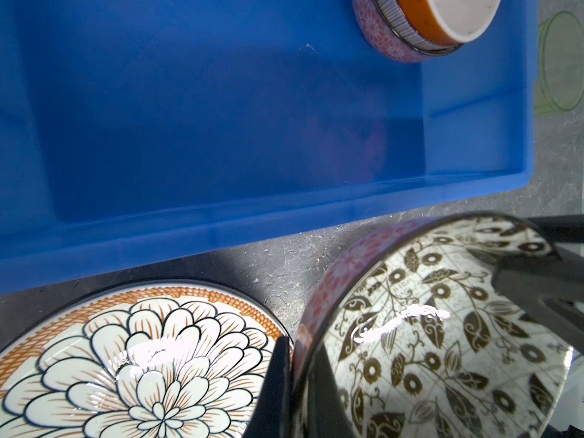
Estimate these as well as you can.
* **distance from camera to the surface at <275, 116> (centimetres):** 20.9
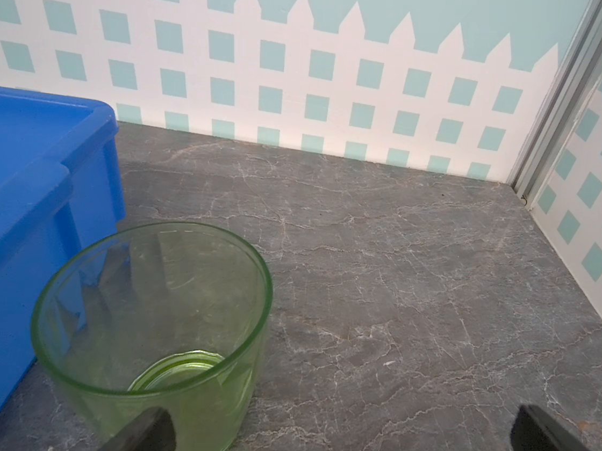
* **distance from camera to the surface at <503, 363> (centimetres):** 24.1
